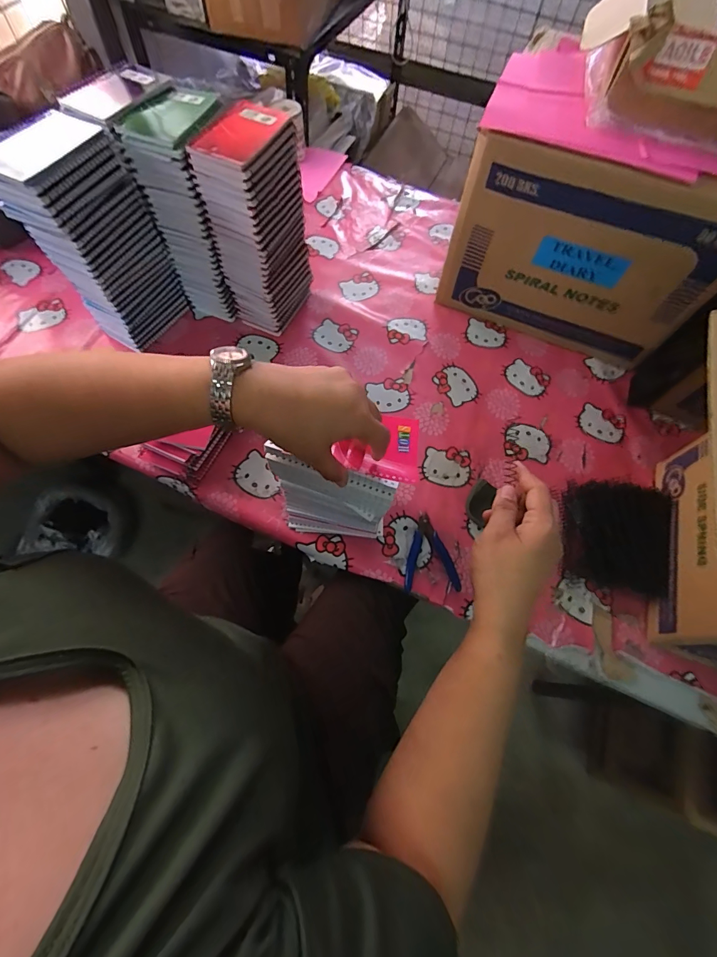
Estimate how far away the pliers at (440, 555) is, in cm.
56.7
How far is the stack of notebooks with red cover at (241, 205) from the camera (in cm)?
61.8
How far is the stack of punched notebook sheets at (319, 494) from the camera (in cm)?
46.7
